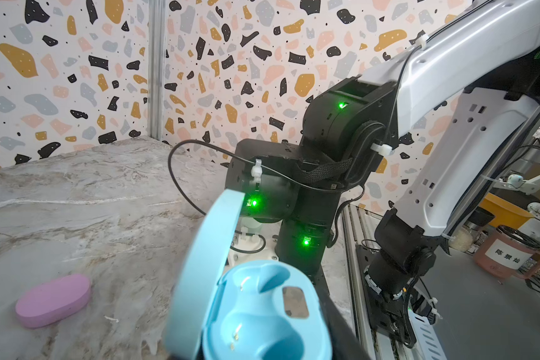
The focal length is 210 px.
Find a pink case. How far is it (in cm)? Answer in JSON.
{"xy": [52, 300], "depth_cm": 22.8}
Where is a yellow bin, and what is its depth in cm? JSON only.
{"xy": [510, 214], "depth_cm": 64.1}
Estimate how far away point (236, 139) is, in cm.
74.3
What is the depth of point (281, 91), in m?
0.65
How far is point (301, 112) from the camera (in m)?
0.66
